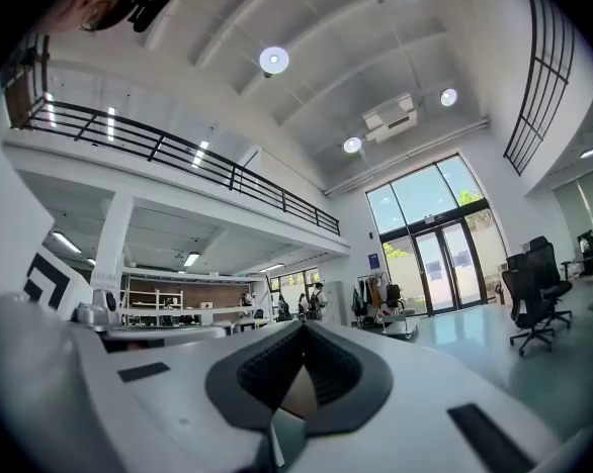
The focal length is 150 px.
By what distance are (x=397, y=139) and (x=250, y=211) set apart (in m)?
5.46

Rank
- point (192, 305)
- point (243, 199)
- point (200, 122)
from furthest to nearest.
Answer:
point (192, 305) → point (200, 122) → point (243, 199)

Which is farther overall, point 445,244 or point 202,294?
point 202,294

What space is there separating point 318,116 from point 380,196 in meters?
3.42

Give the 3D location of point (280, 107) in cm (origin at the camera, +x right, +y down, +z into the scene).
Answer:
(-50.7, -386.2, 380.0)

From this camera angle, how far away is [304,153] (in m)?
5.19

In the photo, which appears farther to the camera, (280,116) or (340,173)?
(340,173)

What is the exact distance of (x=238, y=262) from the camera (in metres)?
5.12

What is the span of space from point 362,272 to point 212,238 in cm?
433.1

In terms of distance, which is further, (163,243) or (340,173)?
(340,173)

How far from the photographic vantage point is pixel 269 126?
4175mm

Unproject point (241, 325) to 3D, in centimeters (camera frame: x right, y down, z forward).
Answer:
(-85.0, 134.7, 203.1)

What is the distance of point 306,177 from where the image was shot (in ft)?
16.68

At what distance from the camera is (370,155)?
485.0 cm

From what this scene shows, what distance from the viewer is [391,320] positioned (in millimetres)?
2562

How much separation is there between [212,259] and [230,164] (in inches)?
121.25

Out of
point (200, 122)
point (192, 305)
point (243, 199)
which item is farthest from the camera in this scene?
point (192, 305)

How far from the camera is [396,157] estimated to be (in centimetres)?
402.7

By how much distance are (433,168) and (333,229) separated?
13.515 ft

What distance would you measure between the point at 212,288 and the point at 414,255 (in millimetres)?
8142

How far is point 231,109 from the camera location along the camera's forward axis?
3343mm

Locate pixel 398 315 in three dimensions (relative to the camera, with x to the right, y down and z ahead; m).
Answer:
(2.071, 1.617, 2.501)

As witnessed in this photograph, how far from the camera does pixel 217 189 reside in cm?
212.2
